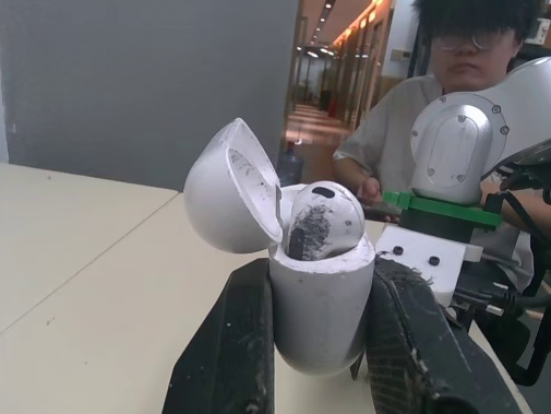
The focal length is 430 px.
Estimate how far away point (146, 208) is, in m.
0.533
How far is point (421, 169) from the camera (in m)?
0.264
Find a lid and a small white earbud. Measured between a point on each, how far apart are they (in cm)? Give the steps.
Lid: pixel (231, 186), depth ≈ 7.5 cm
Small white earbud: pixel (326, 227), depth ≈ 7.8 cm
Gap in the image plane ≈ 1.8 cm
Depth gap = 7.8 - 7.5 = 0.3 cm
Distance = √(gap in the image plane² + depth gap²) = √(1.8² + 0.3²) = 1.8 cm
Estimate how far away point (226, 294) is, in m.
0.074
